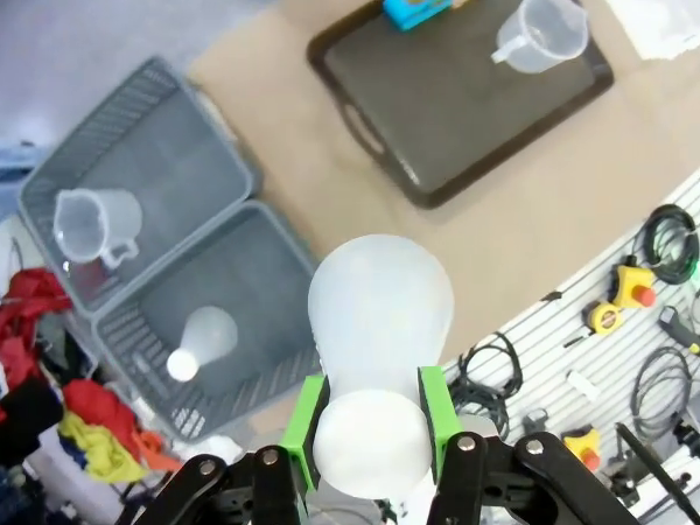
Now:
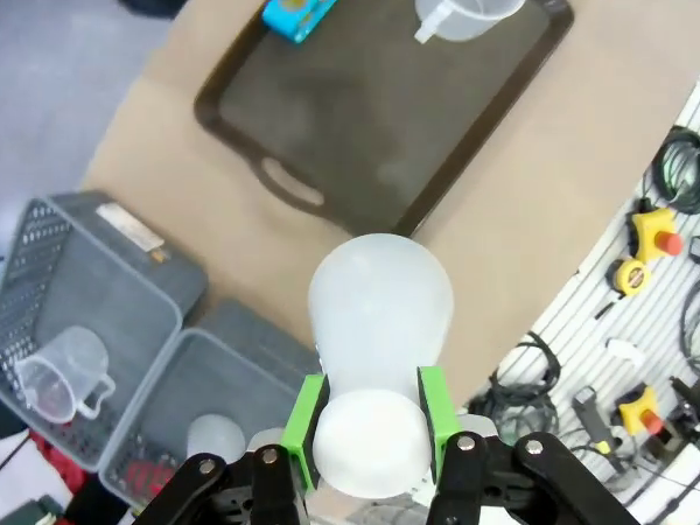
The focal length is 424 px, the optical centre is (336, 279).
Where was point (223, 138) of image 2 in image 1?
[323, 75]
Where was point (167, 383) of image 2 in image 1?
[186, 267]
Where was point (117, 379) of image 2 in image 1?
[141, 247]
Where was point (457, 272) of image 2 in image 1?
[467, 247]
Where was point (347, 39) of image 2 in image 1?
[440, 40]
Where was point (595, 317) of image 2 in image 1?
[564, 346]
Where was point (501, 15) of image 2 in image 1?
[564, 56]
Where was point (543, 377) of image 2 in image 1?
[504, 385]
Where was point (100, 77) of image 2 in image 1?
[184, 17]
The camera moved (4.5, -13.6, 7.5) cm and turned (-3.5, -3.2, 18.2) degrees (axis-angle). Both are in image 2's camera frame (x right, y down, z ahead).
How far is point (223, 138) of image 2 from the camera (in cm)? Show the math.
In image 1: (323, 75)
Lens distortion: too large to triangulate
Estimated depth ≈ 43.9 cm
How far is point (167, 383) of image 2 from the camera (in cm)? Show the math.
In image 1: (186, 267)
Lens distortion: too large to triangulate
Estimated depth ≈ 55.4 cm
